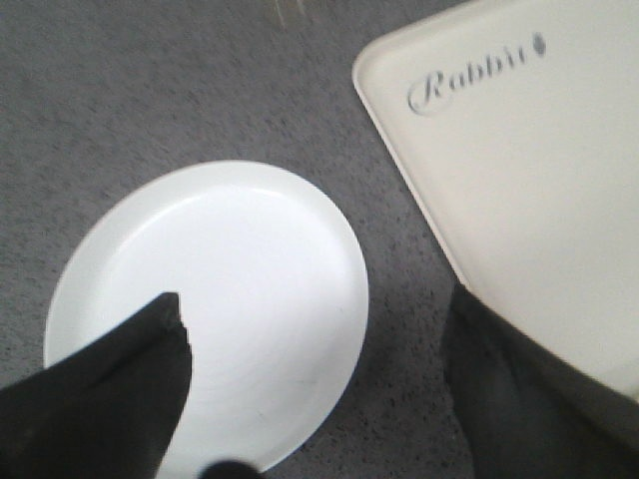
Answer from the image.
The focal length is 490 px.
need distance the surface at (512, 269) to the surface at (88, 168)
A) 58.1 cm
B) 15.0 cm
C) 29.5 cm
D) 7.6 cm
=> C
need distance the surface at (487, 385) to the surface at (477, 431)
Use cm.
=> 1.1 cm
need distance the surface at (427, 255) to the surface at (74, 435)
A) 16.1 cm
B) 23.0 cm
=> B
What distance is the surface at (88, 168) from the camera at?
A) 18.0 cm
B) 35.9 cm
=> B
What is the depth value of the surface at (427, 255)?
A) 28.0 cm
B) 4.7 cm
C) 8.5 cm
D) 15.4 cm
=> A
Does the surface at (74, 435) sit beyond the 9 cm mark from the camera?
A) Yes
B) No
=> B
